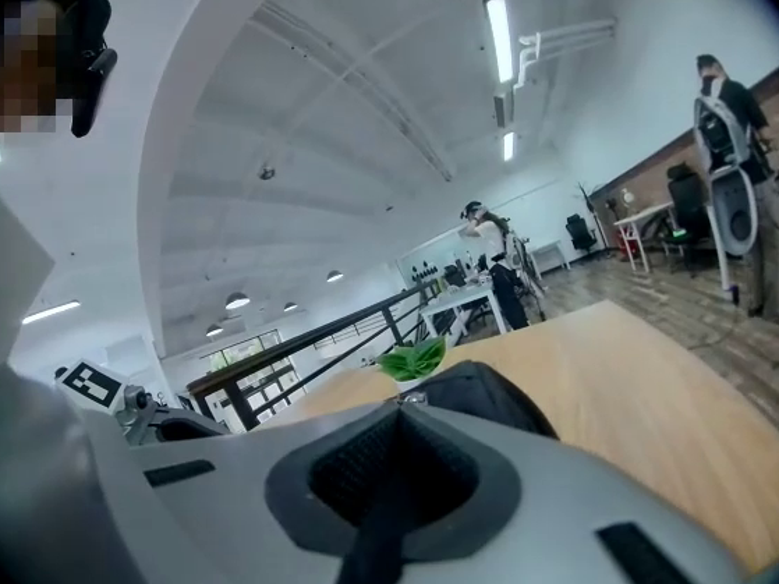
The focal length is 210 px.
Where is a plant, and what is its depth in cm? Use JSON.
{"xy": [414, 358], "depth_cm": 40.0}
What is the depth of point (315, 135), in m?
2.496
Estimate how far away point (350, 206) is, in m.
4.925
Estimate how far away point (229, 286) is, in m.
4.520
